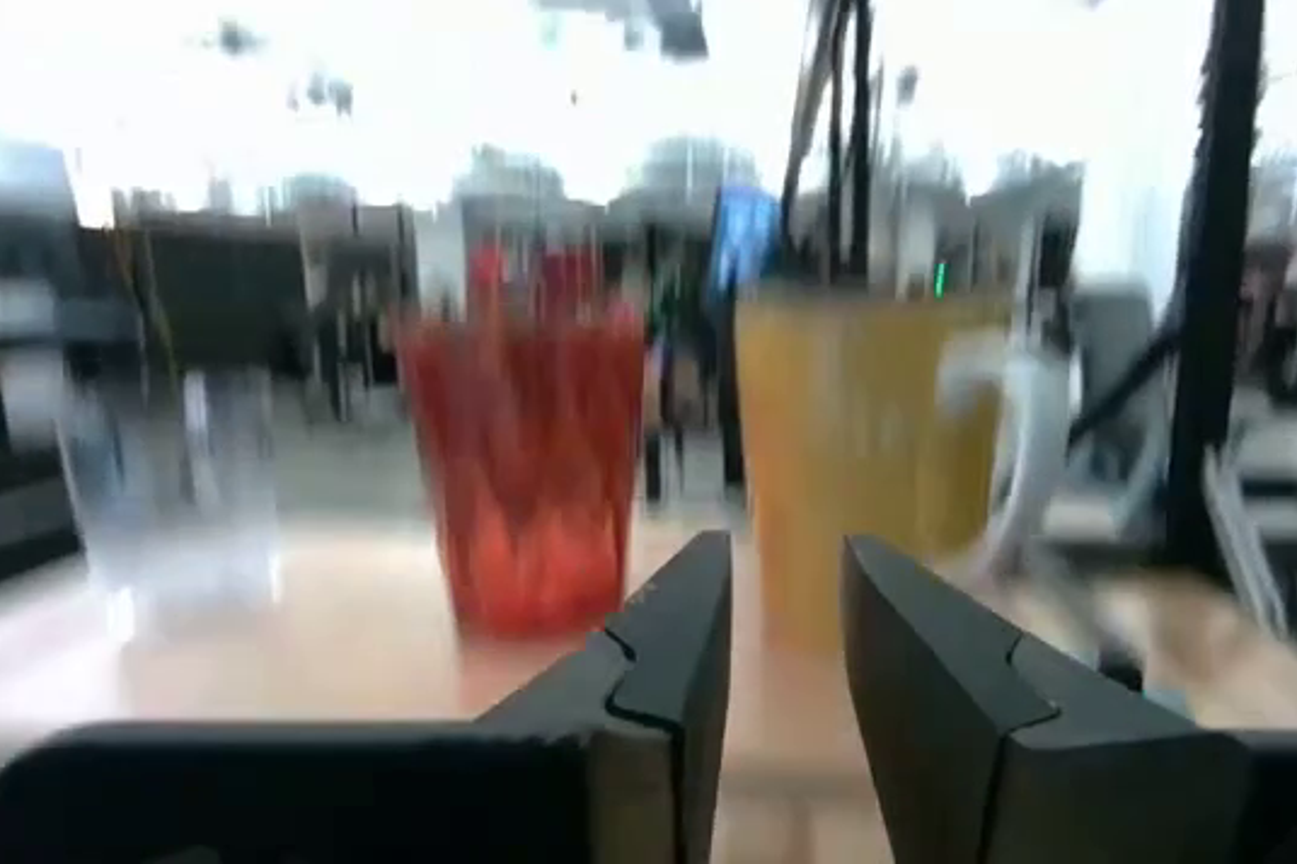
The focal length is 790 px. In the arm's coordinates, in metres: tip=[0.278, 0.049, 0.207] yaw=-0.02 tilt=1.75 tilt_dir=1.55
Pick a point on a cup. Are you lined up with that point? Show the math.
Cup: pixel (523, 465)
Where the gripper would land if lowered straight down: below the picture
Gap right in the picture ≈ -0.078 m
Gap up in the picture ≈ 0.149 m
Picture right, in the arm's axes = (cos(yaw), sin(yaw)) = (cos(-0.02), sin(-0.02)) = (1.000, -0.020)
Picture up, in the arm's axes = (-sin(yaw), cos(yaw)) = (0.020, 1.000)
Move = gap right × picture right + gap up × picture up = -0.078 × (1.000, -0.020) + 0.149 × (0.020, 1.000) = (-0.075, 0.151) m
New position = tip + move = (0.278, 0.049) + (-0.075, 0.151) = (0.203, 0.200) m
Distance to move = √((-0.075)² + 0.151²) = 0.169 m
Lined up (within 0.02 m)? 0.169 ≥ 0.02, so no
